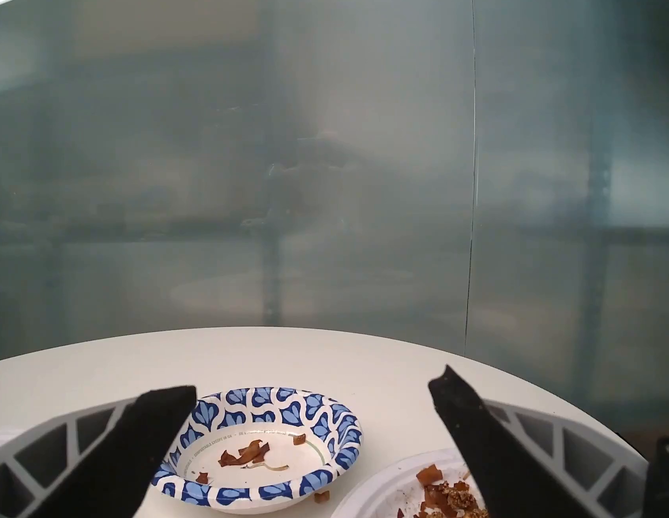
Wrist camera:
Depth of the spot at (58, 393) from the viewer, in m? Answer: Around 0.440m.
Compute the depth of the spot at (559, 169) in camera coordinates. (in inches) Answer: Around 31.8in.
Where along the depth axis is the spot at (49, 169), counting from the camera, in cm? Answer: Around 86.1cm.
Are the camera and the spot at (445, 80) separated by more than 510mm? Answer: Yep.
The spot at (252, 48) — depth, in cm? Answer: Around 81.5cm.
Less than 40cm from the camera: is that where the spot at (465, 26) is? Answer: Nope.
